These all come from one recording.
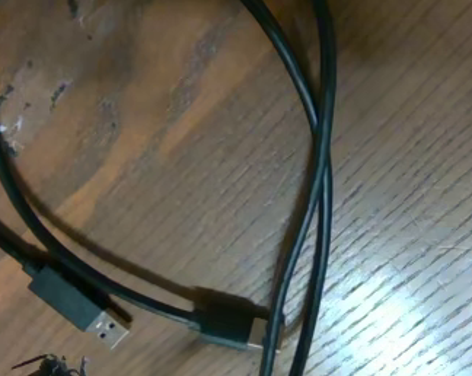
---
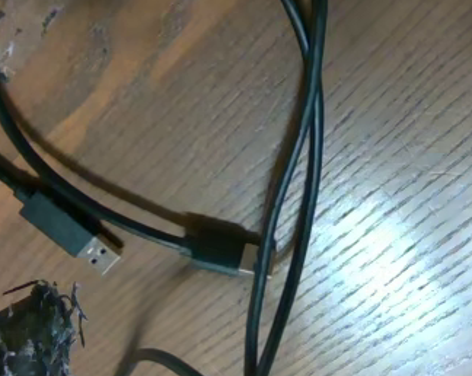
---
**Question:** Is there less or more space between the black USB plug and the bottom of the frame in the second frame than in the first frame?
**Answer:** More.

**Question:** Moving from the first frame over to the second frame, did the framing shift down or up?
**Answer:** Down.

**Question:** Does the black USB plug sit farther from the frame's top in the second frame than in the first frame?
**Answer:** No.

